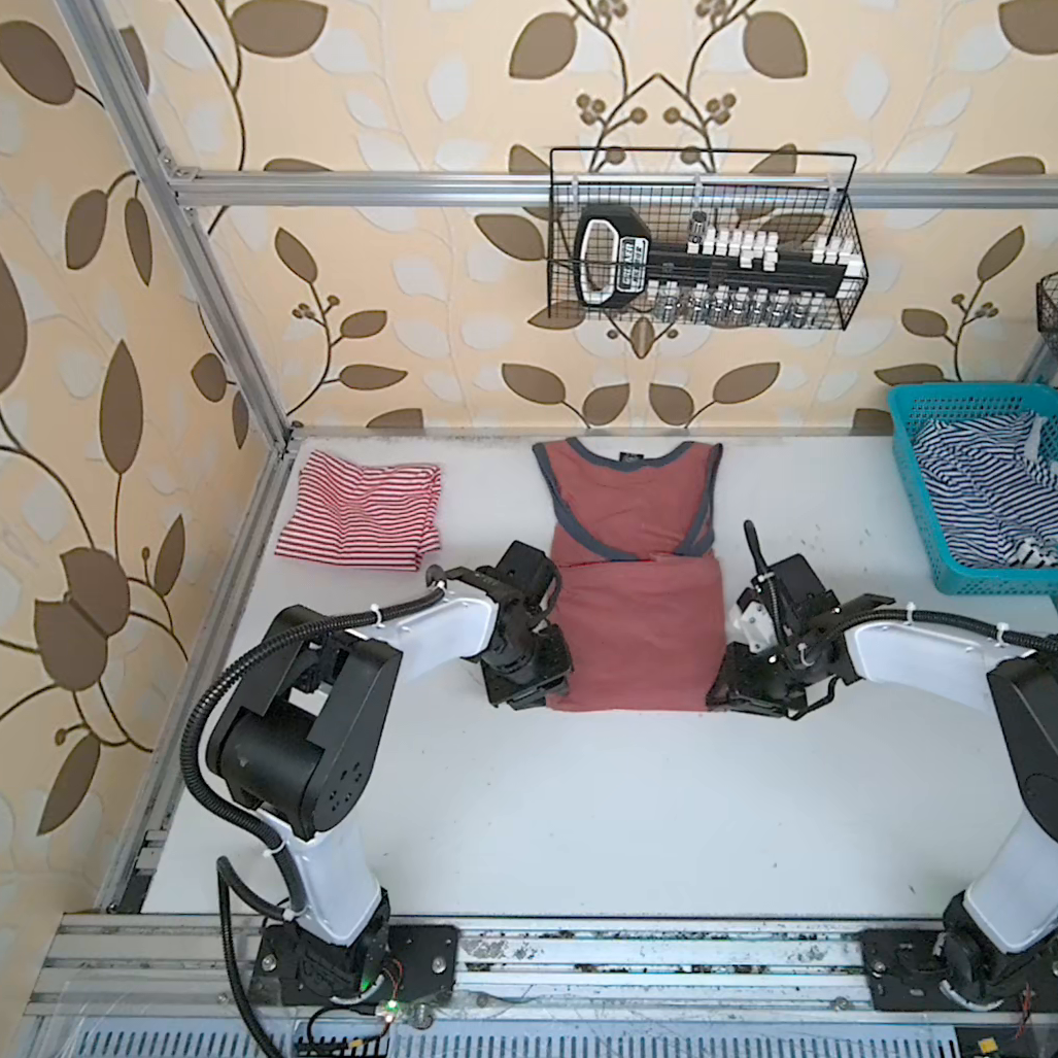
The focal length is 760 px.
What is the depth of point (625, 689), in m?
0.927
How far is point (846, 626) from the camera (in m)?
0.675
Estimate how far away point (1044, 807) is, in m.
0.506
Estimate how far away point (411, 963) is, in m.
0.750
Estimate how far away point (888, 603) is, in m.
0.699
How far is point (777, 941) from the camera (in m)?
0.780
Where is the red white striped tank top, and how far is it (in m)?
(344, 512), 1.112 m
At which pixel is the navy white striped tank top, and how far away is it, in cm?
(998, 498), 110.6 cm
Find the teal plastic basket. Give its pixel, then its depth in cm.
(1009, 497), 110.3 cm
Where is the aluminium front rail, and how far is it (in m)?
(511, 973), 0.764 m
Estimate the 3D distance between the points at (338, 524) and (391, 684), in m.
0.623
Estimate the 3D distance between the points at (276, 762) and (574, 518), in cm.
66.3
